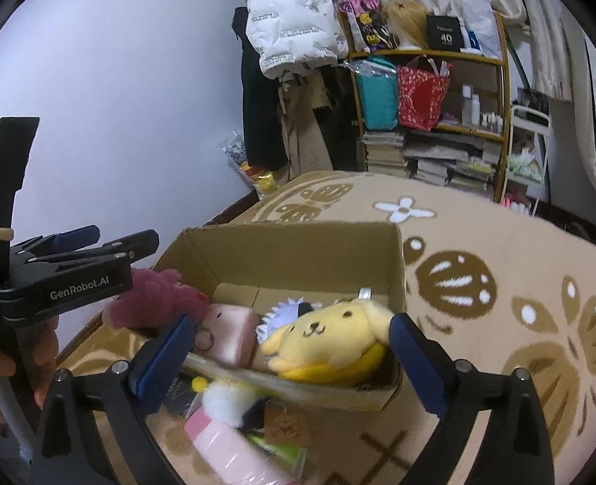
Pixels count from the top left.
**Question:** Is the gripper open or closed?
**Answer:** The gripper is open, with its two jaws spread wide apart.

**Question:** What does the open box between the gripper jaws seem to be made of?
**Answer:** Brown cardboard

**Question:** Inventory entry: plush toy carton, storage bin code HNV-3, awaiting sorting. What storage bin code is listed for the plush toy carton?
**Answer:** The listed storage bin code is HNV-3.

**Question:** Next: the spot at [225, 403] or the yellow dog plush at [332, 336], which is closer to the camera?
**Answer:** yellow dog plush

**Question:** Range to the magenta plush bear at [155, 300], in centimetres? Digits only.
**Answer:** 18.8

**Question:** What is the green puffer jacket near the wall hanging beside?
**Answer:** The puffer jacket is white, and it hangs beside the shelves.

